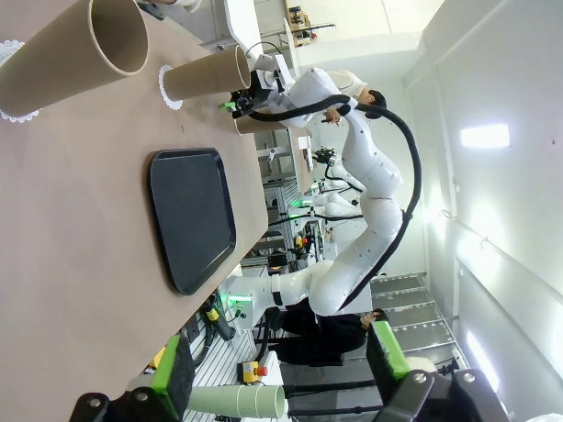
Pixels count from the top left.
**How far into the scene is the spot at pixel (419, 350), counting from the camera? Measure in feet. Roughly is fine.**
approx. 13 feet

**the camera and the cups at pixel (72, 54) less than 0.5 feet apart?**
nope

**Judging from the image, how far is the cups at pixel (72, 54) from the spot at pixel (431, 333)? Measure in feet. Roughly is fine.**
approx. 16 feet

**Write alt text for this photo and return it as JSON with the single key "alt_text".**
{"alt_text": "Sideways view of a white robot arm beside a brown table with a black tray and tan cylindrical containers, with people in the background."}

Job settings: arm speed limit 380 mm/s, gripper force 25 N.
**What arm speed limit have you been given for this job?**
380 mm/s

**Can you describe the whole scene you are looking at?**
The view is turned on its side and shows a brown work surface with a black tray and tan cylindrical containers resting on white lacy mats. A white robot arm with a black cable running along it reaches over the table. Behind it are more robot equipment, a few people and a bright white room with ceiling lights.

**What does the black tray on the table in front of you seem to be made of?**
It seems to be made of plastic.

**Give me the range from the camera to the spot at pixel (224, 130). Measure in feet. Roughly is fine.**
approx. 3 feet

